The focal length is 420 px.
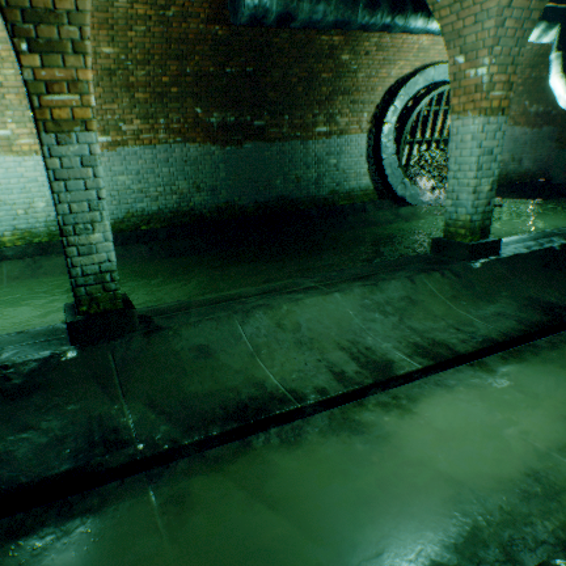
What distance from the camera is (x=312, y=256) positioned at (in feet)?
28.7

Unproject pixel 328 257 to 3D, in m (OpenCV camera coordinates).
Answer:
(0.86, -0.49, 8.59)

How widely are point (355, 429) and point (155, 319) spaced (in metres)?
2.25

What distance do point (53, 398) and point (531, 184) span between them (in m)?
15.1

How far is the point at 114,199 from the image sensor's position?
819 cm

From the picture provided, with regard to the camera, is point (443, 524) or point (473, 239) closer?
point (443, 524)

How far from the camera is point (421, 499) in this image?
8.33 feet

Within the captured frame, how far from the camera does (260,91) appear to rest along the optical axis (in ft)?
29.7

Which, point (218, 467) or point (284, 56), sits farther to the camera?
point (284, 56)

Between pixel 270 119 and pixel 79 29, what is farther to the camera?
pixel 270 119

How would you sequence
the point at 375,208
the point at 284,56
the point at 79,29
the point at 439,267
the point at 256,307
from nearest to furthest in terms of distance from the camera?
the point at 79,29 → the point at 256,307 → the point at 439,267 → the point at 284,56 → the point at 375,208

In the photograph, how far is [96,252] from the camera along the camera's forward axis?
3629 millimetres

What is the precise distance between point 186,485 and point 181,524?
1.02 ft

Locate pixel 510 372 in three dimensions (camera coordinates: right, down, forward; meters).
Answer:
(2.03, 0.83, 4.00)

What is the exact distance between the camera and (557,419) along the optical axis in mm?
3303

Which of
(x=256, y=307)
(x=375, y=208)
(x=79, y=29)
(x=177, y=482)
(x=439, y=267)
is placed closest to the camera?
(x=177, y=482)

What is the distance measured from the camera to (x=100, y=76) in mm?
7414

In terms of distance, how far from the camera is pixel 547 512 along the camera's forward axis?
2.46 meters

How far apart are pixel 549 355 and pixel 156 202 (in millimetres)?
7177

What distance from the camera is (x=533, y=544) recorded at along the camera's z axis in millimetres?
2263

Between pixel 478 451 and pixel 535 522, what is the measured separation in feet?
1.92

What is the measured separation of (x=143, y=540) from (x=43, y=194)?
7204mm

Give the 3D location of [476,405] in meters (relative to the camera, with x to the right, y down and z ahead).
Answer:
(1.52, 0.99, 3.49)
